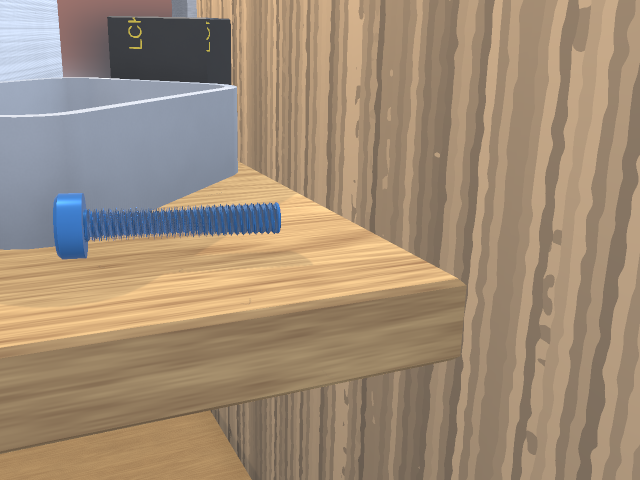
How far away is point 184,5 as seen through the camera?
2.554 m

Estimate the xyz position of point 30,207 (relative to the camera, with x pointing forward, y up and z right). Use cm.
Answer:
(24.9, 1.2, -10.3)

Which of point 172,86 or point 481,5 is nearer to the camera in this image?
point 172,86

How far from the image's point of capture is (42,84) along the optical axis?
0.406 metres

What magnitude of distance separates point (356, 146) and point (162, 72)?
0.285 m

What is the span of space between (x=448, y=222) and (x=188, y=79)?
23.8 cm

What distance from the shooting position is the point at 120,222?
0.242m

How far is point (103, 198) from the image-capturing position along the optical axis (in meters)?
0.275

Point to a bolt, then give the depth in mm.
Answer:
[212,220], 249 mm

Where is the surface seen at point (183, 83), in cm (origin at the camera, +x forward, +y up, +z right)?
(40.5, 9.1, -7.9)

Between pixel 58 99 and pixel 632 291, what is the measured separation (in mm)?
352

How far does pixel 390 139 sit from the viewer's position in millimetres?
614

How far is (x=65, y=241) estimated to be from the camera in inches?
9.14

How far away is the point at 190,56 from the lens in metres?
0.408

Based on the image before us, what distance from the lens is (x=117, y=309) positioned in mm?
201

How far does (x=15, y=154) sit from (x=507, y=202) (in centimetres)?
33.5

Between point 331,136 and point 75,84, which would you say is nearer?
point 75,84

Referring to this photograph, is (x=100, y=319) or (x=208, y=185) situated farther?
(x=208, y=185)
